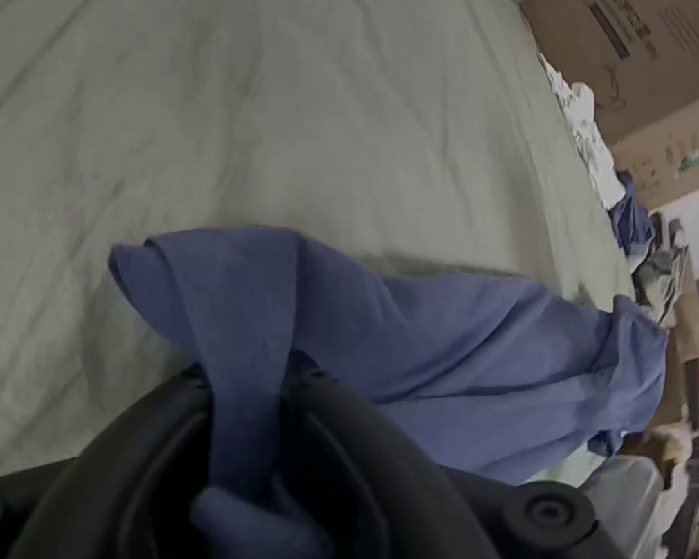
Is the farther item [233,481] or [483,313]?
[483,313]

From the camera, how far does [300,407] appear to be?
8.8 cm

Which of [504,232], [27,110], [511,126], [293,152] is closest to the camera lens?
[27,110]

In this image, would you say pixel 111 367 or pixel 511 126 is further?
pixel 511 126

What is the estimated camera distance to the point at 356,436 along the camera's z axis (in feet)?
0.255

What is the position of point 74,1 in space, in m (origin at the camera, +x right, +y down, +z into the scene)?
(-0.110, -0.111, 0.104)

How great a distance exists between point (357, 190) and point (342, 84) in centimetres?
6.9

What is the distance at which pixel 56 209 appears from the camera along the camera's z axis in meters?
0.099

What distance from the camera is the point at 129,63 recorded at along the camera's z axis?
4.77 inches

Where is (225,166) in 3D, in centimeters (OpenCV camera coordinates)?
(-4.9, -4.5, 14.7)

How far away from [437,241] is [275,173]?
0.119 meters

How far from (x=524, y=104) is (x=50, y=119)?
0.576 meters

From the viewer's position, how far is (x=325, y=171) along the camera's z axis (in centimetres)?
18.7

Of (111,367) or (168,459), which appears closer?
(168,459)

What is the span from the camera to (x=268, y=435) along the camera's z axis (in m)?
0.097

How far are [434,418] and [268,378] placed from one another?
135 mm

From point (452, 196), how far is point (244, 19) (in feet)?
0.589

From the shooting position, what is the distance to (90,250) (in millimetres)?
106

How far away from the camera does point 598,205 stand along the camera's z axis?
0.724m

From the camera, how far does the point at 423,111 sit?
27.3cm

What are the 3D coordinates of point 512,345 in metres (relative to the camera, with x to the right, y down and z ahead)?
(0.111, 0.048, 0.259)

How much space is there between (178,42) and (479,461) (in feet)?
0.914

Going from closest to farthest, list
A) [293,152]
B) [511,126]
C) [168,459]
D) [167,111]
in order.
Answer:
1. [168,459]
2. [167,111]
3. [293,152]
4. [511,126]
